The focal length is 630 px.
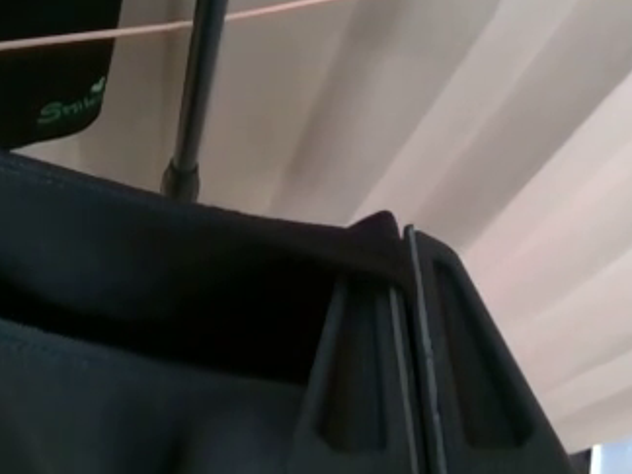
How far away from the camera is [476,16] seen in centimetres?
65.6

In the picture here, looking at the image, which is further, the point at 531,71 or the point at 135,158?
the point at 135,158

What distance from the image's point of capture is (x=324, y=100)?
2.740ft

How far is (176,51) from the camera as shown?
0.805 m

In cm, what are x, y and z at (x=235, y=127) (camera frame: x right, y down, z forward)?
(-11.4, -15.6, 92.7)

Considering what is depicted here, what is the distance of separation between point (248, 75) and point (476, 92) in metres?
0.289

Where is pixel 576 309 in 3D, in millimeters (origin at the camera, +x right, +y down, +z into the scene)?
(432, 119, 1015)

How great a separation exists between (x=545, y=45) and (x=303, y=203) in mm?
486

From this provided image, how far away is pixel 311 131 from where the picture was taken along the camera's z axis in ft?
2.935

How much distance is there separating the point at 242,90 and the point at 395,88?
0.209 meters

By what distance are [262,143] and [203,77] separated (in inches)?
19.47

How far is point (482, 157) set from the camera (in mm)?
818

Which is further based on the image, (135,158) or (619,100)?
(135,158)

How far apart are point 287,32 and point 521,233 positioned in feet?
1.442

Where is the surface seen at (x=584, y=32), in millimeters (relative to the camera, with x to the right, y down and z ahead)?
(270, -206, 631)

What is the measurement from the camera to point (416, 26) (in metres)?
0.691

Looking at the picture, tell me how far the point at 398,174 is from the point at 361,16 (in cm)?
26.0

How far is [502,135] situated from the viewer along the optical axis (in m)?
0.777

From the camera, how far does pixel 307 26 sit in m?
0.747

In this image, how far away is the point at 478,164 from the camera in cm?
83.3
